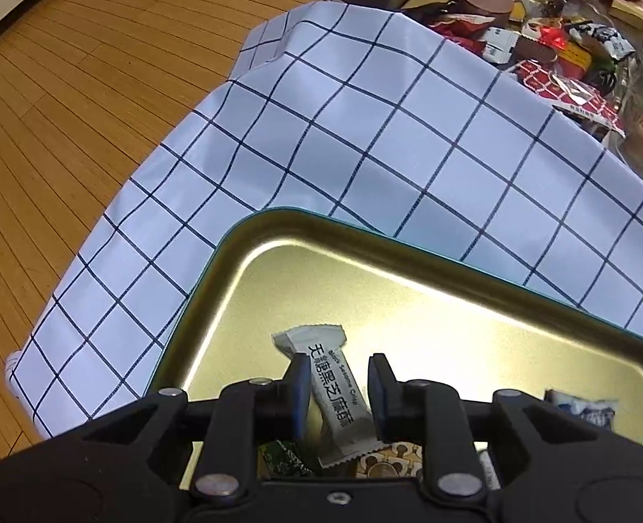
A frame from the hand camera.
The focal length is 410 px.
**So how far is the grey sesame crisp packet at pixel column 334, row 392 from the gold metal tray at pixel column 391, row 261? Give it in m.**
0.085 m

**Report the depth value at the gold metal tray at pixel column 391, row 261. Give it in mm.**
241 mm

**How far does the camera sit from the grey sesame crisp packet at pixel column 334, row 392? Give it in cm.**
20.2 cm

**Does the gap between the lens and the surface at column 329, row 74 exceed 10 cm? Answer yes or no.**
yes

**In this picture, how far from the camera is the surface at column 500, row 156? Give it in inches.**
8.9 in

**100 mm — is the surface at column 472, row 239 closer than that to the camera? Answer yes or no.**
no

